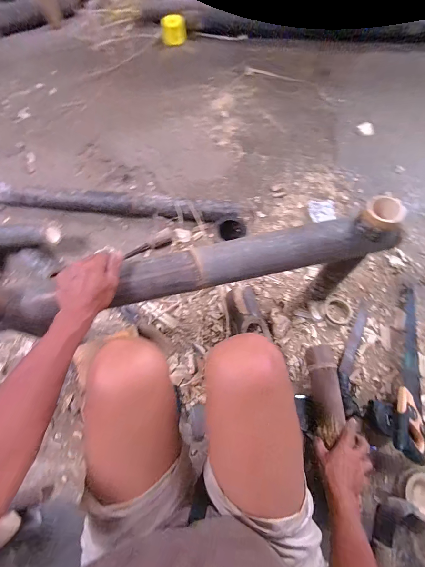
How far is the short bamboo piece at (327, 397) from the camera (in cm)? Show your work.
Opposite edges: (316, 345), (333, 446)
Actual span ~ 25.3 cm
Span in pixels = sqrt((333 - 316)**2 + (446 - 345)**2) = 102 px
Focal length ~ 270 px
Depth = focal length * actual span / span in pixels = 270 * 25.3 / 102 = 67.0 cm
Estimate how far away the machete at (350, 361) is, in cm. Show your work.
Opposite edges: (361, 305), (352, 417)
Actual span ~ 30.9 cm
Span in pixels = sqrt((361 - 352)**2 + (417 - 305)**2) = 112 px
Depth = focal length * actual span / span in pixels = 270 * 30.9 / 112 = 74.5 cm
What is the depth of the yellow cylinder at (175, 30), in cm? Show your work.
Opposite edges: (173, 14), (173, 46)
Actual span ~ 14.8 cm
Span in pixels = 46 - 14 = 32 px
Depth = focal length * actual span / span in pixels = 270 * 14.8 / 32 = 124.9 cm
